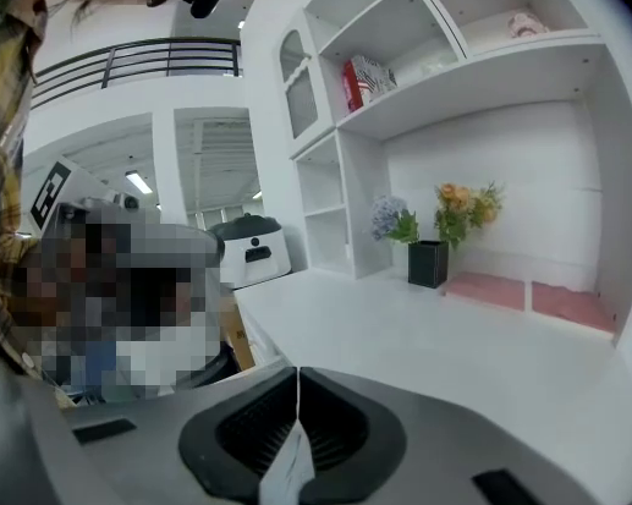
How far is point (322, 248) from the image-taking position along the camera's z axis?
0.857 metres

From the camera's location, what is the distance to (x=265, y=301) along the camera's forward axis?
1.766ft

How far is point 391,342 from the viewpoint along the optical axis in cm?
28.1

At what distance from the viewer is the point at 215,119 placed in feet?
5.505

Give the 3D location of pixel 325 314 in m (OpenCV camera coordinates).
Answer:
(0.024, 0.144, 0.410)

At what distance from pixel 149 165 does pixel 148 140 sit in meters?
0.768

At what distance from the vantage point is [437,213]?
1.432 ft

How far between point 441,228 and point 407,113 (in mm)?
346

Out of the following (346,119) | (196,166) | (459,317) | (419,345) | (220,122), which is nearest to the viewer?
(419,345)

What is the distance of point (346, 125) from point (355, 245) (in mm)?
381

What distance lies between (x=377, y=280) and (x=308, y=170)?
552 millimetres

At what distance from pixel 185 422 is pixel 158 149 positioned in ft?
6.716

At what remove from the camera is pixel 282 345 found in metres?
0.310

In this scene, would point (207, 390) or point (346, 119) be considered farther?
point (346, 119)

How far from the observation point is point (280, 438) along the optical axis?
7.5cm

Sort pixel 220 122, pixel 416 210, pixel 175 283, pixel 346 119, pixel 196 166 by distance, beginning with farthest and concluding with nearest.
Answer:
pixel 196 166, pixel 220 122, pixel 416 210, pixel 346 119, pixel 175 283

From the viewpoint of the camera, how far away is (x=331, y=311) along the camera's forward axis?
16.73 inches

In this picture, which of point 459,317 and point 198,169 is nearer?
point 459,317

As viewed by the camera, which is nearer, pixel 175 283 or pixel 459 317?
pixel 175 283

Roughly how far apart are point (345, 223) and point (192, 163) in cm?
306.1

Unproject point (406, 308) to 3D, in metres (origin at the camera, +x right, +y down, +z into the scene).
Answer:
(0.206, 0.123, 0.385)

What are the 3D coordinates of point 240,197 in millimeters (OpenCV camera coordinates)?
(-1909, -1438, 4425)

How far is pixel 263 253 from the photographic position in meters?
1.097
